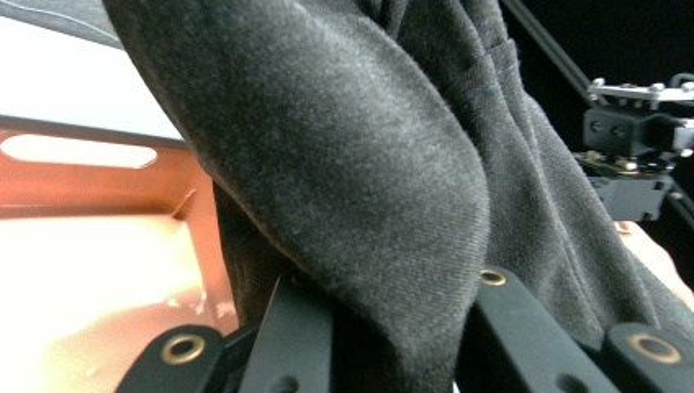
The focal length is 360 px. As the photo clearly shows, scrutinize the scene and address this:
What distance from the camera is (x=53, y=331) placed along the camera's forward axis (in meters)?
0.23

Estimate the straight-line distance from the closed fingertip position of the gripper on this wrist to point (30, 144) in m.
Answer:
0.24

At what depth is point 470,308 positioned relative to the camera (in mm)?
68

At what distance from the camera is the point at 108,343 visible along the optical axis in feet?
0.81

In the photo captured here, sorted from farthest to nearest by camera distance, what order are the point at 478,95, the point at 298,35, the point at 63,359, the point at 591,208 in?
the point at 63,359
the point at 591,208
the point at 478,95
the point at 298,35

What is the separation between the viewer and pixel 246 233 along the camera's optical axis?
0.317ft

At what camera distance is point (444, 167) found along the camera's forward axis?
66 millimetres

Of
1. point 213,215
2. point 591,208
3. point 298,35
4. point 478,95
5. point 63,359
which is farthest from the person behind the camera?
point 213,215

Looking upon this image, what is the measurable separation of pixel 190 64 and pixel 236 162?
18 millimetres

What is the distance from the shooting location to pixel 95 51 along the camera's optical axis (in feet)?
1.25

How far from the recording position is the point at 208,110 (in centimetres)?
6.1

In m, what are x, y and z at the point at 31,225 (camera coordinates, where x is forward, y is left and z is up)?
(0.253, 0.227, -0.020)

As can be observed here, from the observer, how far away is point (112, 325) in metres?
0.25

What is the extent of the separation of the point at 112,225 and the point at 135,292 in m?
0.06

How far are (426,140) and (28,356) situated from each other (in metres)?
0.28

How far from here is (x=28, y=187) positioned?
0.24m

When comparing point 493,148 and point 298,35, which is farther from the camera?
point 493,148

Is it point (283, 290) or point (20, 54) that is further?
point (20, 54)

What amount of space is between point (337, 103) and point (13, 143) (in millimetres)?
254

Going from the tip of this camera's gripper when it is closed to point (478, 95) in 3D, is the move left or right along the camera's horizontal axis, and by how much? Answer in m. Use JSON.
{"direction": "right", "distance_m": 0.025}

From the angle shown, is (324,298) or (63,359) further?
(63,359)

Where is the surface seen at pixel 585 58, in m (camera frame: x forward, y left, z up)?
(1.235, -0.834, 0.486)

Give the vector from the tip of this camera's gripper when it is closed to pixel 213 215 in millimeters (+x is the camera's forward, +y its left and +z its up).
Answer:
(193, 125, -9)

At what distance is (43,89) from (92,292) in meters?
0.20

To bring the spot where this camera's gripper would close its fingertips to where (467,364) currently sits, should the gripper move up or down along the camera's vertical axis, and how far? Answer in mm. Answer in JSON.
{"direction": "down", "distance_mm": 25}

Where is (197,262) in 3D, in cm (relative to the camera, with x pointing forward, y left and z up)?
(31.9, 13.5, -5.9)

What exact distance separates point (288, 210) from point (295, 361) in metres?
0.03
